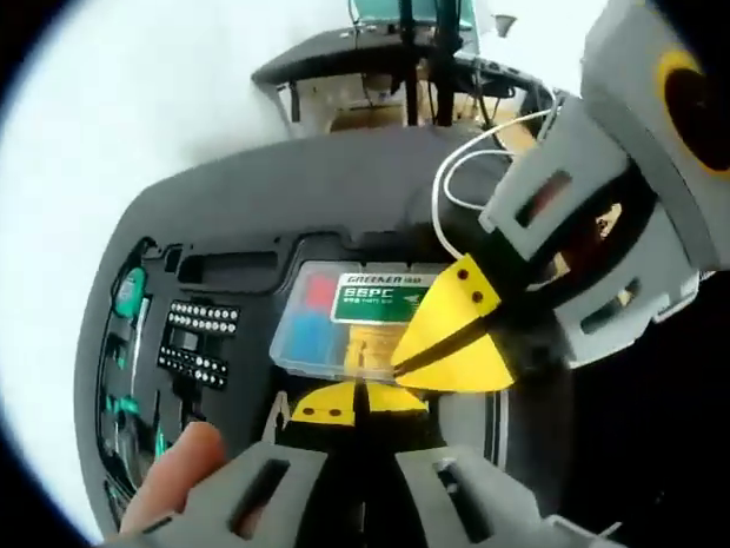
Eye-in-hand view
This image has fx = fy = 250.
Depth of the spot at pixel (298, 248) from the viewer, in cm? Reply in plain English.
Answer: The spot at pixel (298, 248) lies at roughly 17.0cm from the camera.
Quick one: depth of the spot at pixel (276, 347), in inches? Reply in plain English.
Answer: From the lens, the spot at pixel (276, 347) is about 5.2in away.
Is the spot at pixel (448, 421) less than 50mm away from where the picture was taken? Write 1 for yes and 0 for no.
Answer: 0
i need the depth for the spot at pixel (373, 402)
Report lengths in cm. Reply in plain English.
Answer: The spot at pixel (373, 402) lies at roughly 8.9cm from the camera.
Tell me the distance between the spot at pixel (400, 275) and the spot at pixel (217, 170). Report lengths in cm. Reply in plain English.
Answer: The estimated distance from the spot at pixel (217, 170) to the spot at pixel (400, 275) is 26.5cm.
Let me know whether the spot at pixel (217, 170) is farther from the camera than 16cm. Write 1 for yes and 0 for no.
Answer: 1
